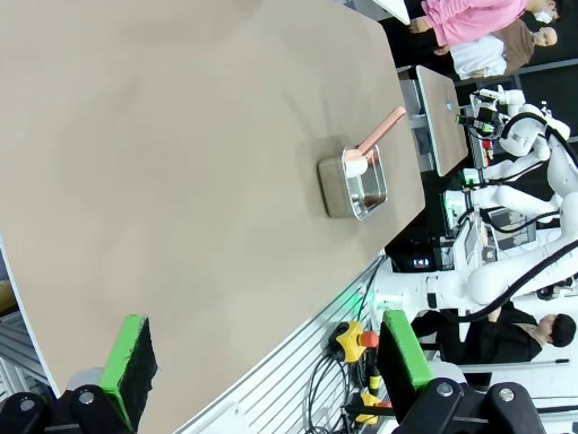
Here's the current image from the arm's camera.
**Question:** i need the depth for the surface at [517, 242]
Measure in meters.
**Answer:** ~3.068 m.

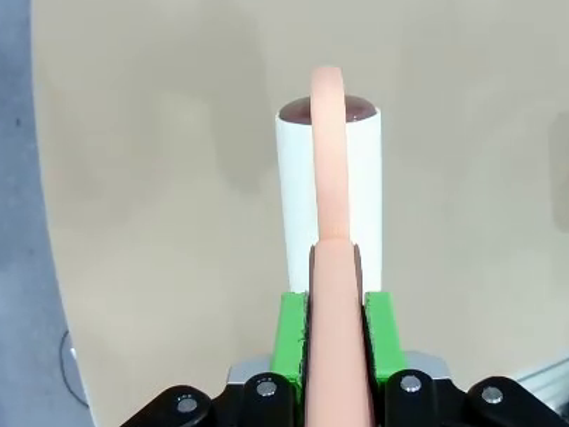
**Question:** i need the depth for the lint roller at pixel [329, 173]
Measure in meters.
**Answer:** ~0.167 m.

